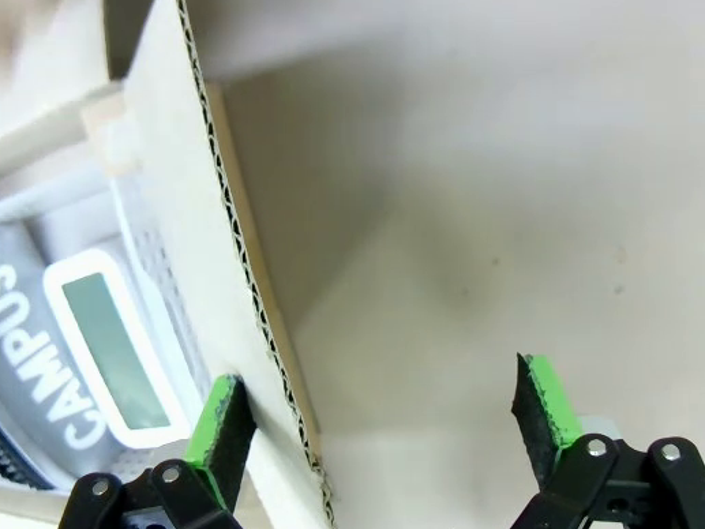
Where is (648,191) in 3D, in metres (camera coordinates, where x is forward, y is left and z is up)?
(0.254, -0.174, 0.043)

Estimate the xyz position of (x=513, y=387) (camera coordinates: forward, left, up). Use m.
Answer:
(0.306, -0.105, -0.081)

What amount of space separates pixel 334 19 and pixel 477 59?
0.08 metres

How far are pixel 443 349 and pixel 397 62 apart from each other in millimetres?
175

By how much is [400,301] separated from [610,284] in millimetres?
131

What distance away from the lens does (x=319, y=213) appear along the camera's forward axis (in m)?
0.29

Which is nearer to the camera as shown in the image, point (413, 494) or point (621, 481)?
point (621, 481)

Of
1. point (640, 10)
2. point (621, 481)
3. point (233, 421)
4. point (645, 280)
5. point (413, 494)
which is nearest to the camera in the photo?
point (621, 481)

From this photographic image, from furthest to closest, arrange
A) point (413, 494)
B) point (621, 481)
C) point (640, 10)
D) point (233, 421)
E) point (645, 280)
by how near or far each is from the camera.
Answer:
point (413, 494) > point (645, 280) > point (640, 10) > point (233, 421) > point (621, 481)

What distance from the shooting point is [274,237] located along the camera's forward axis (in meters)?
0.30

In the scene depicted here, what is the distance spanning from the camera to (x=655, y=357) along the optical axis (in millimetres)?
283

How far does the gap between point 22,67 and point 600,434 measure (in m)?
0.26

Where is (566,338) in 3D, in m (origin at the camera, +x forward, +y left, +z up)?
(0.290, -0.134, -0.047)

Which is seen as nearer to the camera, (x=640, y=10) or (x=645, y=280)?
(x=640, y=10)

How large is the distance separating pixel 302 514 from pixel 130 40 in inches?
11.49

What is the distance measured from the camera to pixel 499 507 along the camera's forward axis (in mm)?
338

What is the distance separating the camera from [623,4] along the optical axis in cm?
22.5

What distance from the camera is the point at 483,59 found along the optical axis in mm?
251

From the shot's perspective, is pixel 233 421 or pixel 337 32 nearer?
pixel 233 421

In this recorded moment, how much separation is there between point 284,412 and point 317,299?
0.18 m

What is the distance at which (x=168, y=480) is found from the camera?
9.7cm

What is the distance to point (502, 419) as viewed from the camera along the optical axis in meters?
0.31

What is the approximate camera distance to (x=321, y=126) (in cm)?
27.7
